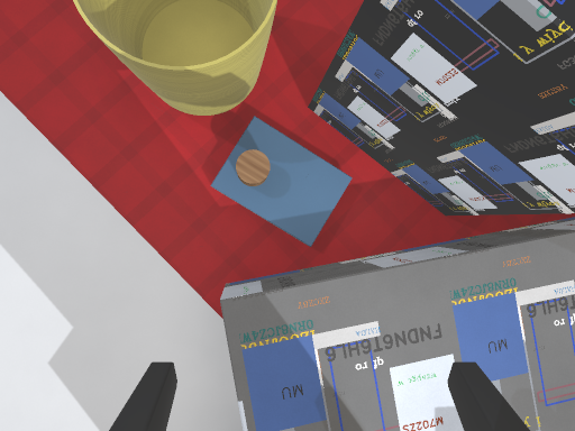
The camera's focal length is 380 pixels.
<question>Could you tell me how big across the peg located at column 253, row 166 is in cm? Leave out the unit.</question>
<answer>1.8</answer>
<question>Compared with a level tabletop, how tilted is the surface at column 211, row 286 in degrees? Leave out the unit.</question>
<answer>0</answer>
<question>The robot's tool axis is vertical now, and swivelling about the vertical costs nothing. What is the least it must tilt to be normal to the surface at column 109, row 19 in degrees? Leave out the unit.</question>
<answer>87</answer>
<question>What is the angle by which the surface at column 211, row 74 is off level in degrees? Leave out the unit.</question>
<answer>88</answer>
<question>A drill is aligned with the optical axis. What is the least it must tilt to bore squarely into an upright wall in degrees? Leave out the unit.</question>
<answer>84</answer>
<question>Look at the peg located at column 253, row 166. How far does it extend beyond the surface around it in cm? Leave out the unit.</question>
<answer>1.8</answer>
